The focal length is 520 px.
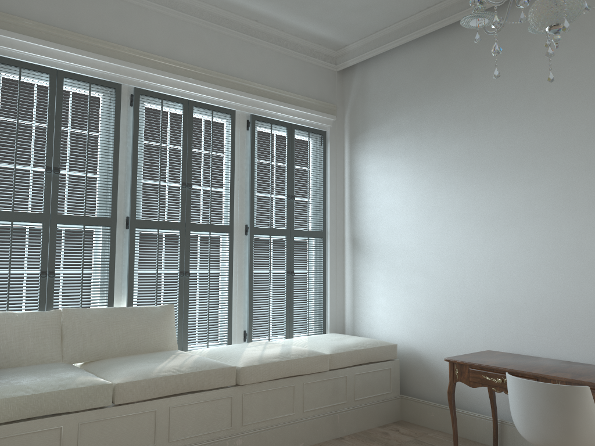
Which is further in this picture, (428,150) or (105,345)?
(428,150)

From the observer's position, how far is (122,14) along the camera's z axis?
3.74 metres

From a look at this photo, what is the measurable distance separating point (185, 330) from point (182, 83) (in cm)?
189

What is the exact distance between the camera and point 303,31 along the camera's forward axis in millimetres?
4589

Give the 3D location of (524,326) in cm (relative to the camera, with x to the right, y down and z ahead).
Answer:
(157, 72, 356)

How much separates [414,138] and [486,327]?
1.66m

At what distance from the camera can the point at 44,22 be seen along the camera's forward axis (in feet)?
11.2

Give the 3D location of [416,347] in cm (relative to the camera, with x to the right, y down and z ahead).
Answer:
(99, 103, 425)

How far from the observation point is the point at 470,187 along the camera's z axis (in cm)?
395

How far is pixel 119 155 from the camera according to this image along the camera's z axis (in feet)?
12.1

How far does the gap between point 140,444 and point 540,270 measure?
275cm

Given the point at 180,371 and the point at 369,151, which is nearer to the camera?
the point at 180,371

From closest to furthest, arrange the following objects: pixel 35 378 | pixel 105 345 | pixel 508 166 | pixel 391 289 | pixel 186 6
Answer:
pixel 35 378 < pixel 105 345 < pixel 508 166 < pixel 186 6 < pixel 391 289

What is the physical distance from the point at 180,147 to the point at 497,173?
2381 mm

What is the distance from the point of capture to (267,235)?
4.41 metres

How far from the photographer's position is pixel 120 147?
12.1ft

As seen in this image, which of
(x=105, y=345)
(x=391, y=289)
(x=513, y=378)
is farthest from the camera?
(x=391, y=289)

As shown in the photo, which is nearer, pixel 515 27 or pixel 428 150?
pixel 515 27

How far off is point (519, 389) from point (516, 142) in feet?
6.19

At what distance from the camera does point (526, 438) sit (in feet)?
8.26

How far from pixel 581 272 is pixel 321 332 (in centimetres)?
226

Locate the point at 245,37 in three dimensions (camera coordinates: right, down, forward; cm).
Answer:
(-44, -158, 439)

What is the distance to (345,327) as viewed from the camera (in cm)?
491
